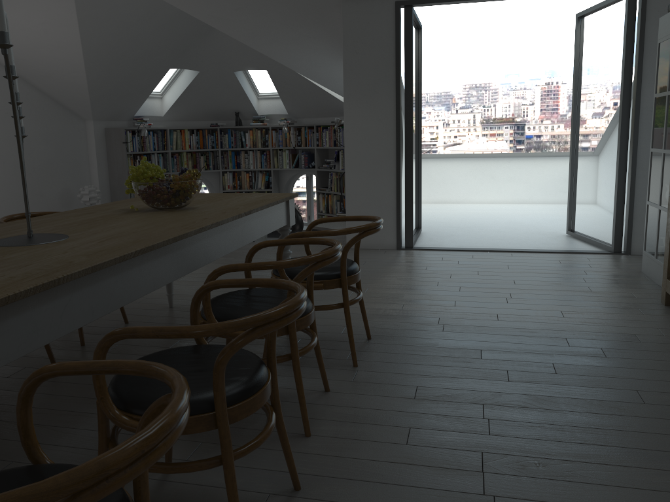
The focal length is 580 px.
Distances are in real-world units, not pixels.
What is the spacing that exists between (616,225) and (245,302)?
4267 millimetres

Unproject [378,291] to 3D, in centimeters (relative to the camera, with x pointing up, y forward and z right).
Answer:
(-44, 434, 33)

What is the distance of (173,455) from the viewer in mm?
2168

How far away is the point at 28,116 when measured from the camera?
784 centimetres

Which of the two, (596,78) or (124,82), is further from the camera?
(596,78)

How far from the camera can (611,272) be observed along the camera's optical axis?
15.6 feet

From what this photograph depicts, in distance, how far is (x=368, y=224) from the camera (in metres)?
2.88

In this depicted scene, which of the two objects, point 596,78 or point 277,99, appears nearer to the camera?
point 277,99

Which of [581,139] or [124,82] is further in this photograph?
[581,139]

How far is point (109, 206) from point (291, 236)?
1.16 m

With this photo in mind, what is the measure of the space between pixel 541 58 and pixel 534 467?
67.9ft

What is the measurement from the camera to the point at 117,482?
0.83 meters

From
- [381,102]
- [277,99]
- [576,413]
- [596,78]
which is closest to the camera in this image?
[576,413]

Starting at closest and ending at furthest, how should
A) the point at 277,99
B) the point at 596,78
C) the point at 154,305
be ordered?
1. the point at 154,305
2. the point at 277,99
3. the point at 596,78

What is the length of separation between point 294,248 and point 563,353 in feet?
11.4

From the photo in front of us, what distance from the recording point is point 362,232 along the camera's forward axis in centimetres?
288

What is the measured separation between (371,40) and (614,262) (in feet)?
9.96

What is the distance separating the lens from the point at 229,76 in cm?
963

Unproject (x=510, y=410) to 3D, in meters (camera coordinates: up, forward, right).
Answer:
(-0.75, 2.46, 0.74)

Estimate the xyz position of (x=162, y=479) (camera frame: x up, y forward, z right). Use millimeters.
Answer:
(-856, 2016, -599)

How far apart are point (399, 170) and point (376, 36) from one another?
131 centimetres

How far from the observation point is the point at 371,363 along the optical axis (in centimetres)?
299

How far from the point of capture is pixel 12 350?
1493 millimetres
